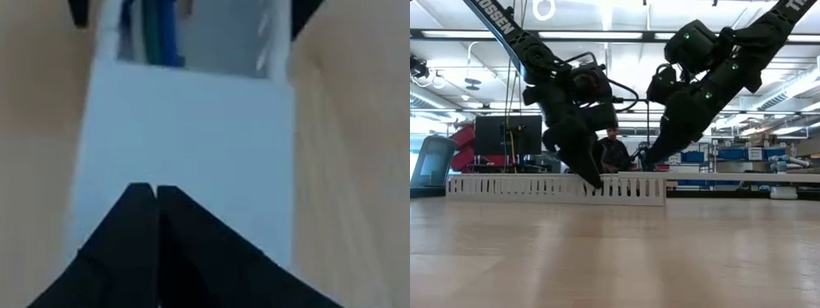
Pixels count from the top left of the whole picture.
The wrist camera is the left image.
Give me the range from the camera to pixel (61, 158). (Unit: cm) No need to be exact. 18 centimeters
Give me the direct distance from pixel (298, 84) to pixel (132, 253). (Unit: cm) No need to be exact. 15 centimeters
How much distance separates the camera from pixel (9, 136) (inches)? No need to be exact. 7 inches
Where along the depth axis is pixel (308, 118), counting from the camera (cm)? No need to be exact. 20 centimeters
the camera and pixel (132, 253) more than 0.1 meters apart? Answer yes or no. no
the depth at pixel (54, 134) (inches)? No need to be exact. 7 inches
